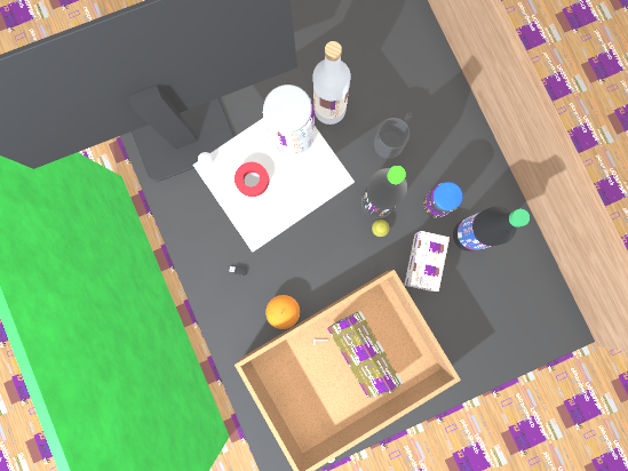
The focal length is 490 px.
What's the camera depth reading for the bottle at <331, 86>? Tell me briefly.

97.4 cm.

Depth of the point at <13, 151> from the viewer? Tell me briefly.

93.7 cm from the camera.

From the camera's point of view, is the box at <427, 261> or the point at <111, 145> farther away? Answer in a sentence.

The more distant is the point at <111, 145>.

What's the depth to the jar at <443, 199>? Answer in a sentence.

That's 104.1 cm.

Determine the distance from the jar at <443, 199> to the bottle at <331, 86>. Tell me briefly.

About 33.1 cm.

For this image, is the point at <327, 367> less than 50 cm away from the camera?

nope

